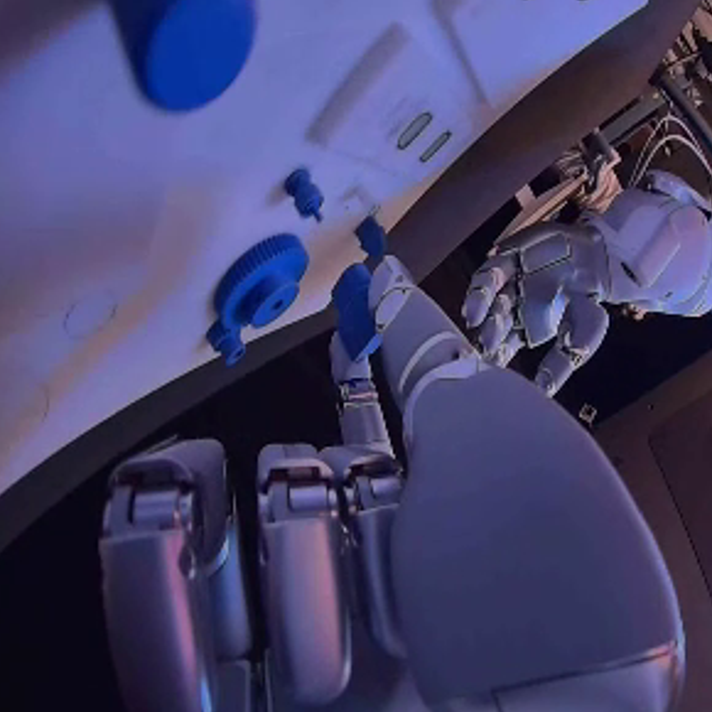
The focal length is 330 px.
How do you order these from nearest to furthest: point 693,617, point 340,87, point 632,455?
1. point 340,87
2. point 693,617
3. point 632,455

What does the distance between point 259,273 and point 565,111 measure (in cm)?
37.7

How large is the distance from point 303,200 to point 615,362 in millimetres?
3280

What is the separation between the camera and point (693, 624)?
2.533ft

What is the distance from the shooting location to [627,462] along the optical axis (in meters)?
1.86

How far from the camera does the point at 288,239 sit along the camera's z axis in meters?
0.19

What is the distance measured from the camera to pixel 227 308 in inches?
7.28

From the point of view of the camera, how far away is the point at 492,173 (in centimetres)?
37.5

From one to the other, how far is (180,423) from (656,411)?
10.381 ft

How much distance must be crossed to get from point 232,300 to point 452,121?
15.4 centimetres

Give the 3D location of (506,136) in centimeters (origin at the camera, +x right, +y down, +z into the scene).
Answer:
(13.9, -18.1, 28.4)

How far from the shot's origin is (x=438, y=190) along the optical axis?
312 mm

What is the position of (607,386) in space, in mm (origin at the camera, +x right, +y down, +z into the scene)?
(2315, 171, 2471)

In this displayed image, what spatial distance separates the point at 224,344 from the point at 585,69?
364 mm

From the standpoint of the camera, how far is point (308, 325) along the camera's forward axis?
41.8 centimetres

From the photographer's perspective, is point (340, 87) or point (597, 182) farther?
point (597, 182)

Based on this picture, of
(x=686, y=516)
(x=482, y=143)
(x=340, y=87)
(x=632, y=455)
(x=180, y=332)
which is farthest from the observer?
(x=632, y=455)

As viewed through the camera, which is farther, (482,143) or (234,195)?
(482,143)

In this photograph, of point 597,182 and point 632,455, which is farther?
point 632,455

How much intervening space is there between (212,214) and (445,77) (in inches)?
4.70

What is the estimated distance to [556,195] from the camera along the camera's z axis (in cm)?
135.6

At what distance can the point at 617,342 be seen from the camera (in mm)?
2384

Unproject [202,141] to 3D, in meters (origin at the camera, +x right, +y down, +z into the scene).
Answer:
(-0.052, -0.056, 0.098)
